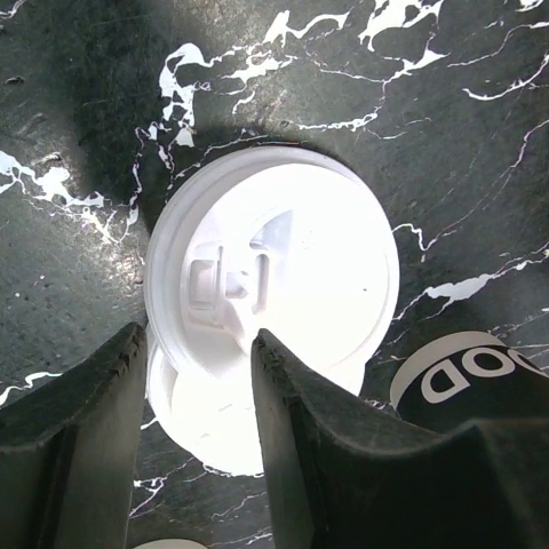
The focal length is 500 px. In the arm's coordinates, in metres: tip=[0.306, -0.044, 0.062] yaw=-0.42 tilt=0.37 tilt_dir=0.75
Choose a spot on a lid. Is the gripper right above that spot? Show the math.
Lid: at (271, 257)
Spot straight below the gripper: (194, 333)
Offset right in the picture ~ 0.025 m
Offset up in the picture ~ 0.019 m
Picture right, in the arm's axes = (cos(yaw), sin(yaw)) = (cos(-0.42), sin(-0.42)) = (0.913, -0.408)
Picture up, in the arm's axes = (-sin(yaw), cos(yaw)) = (0.408, 0.913)
Move = offset right * picture right + offset up * picture up = 0.025 * (0.913, -0.408) + 0.019 * (0.408, 0.913) = (0.031, 0.007) m
Goal = tip + move = (0.306, -0.044) + (0.031, 0.007) = (0.337, -0.037) m
Distance to move = sqrt(0.031**2 + 0.007**2) = 0.032 m
Lined up (within 0.02 m)? 0.032 >= 0.02, so no
